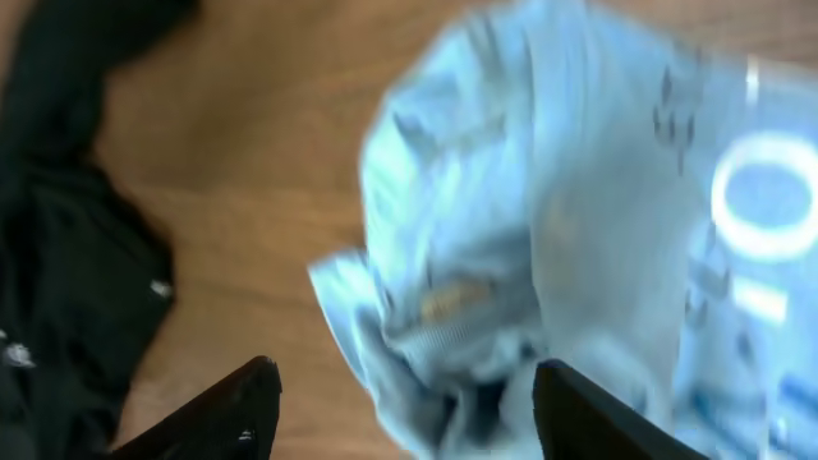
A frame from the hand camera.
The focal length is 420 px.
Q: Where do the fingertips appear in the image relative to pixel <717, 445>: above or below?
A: above
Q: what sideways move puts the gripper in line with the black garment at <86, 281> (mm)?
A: 266mm left
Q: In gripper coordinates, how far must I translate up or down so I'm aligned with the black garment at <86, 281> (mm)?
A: 111mm down
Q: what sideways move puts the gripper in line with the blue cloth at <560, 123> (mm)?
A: 64mm right
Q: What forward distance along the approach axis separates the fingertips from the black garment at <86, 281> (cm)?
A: 21.8cm
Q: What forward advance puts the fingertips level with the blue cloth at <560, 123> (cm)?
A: 10.2cm
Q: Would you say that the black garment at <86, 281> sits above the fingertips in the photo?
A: yes
